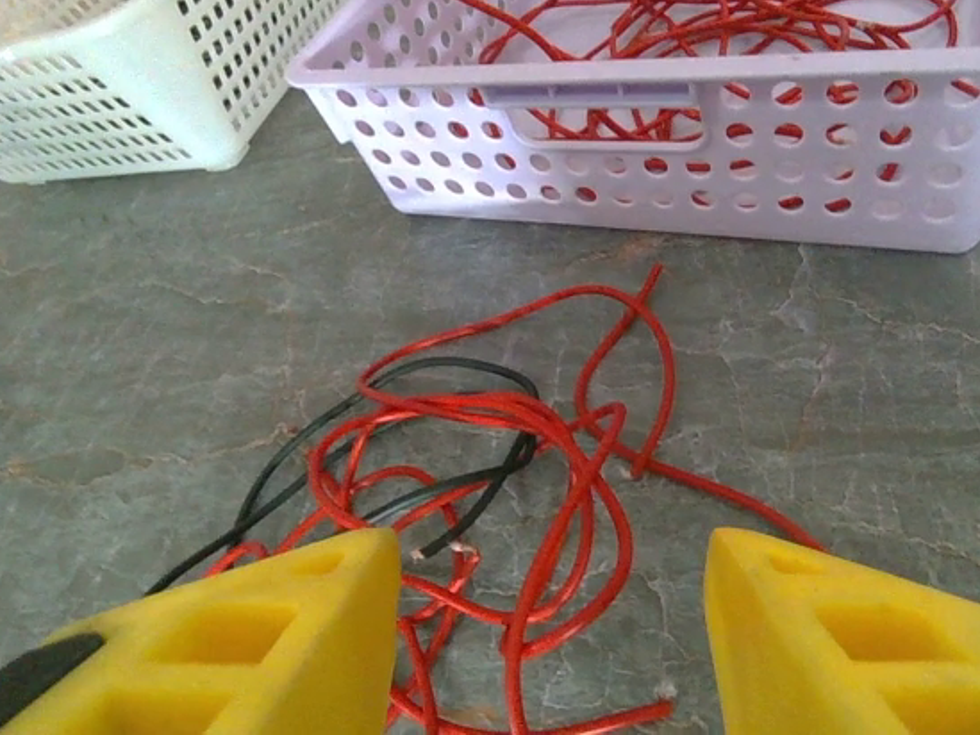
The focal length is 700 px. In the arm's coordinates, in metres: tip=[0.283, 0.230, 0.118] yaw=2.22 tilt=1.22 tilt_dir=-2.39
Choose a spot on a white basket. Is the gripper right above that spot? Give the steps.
White basket: at (93, 84)
Where the gripper would land: (669, 727)
Gap right in the picture ≈ -0.229 m
Gap up in the picture ≈ 0.262 m
Picture right, in the arm's axes = (cos(yaw), sin(yaw)) = (cos(2.22), sin(2.22)) = (-0.605, 0.797)
Picture up, in the arm's axes = (-sin(yaw), cos(yaw)) = (-0.797, -0.605)
Move = gap right × picture right + gap up × picture up = -0.229 × (-0.605, 0.797) + 0.262 × (-0.797, -0.605) = (-0.070, -0.341) m
Goal = tip + move = (0.283, 0.230) + (-0.070, -0.341) = (0.213, -0.111) m
Length of the move = √((-0.070)² + (-0.341)²) = 0.348 m
Lined up (within 0.02 m)? 0.348 ≥ 0.02, so no
